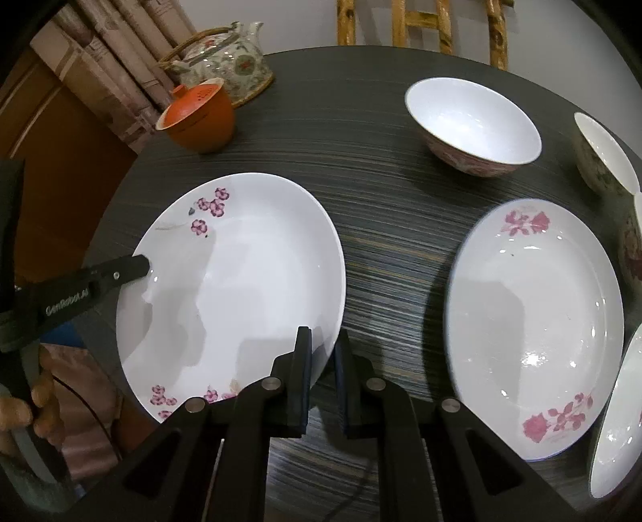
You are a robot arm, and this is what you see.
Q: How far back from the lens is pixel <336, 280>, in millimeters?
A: 133
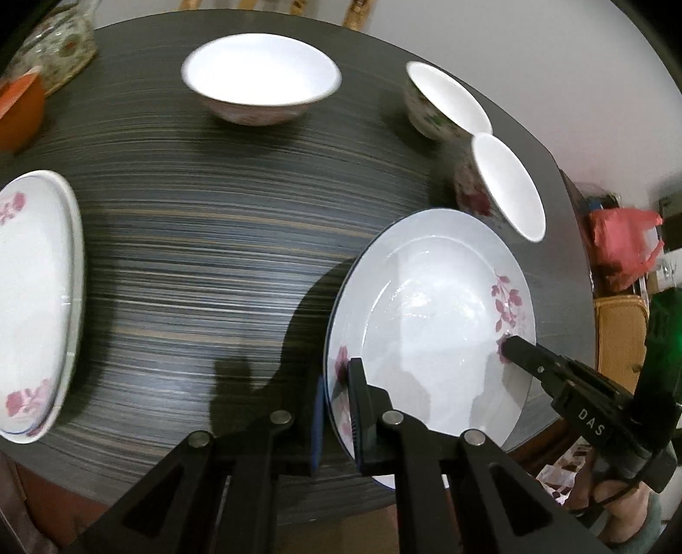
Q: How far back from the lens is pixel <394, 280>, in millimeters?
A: 149
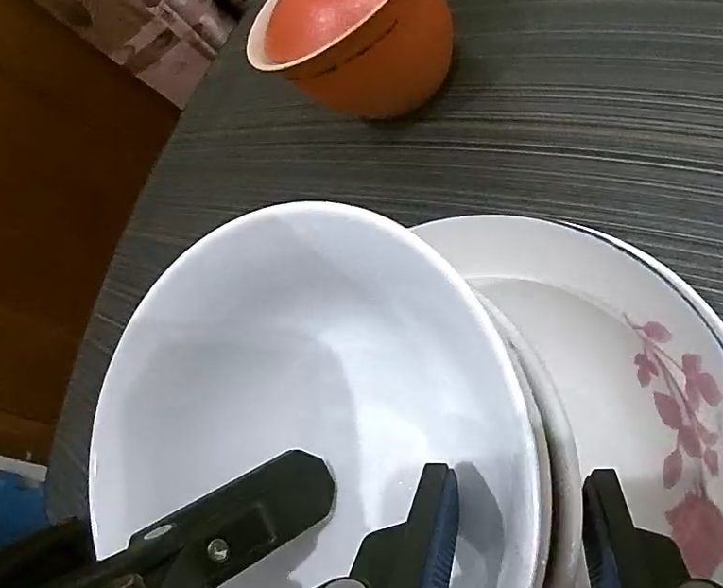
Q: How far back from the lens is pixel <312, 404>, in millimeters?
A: 143
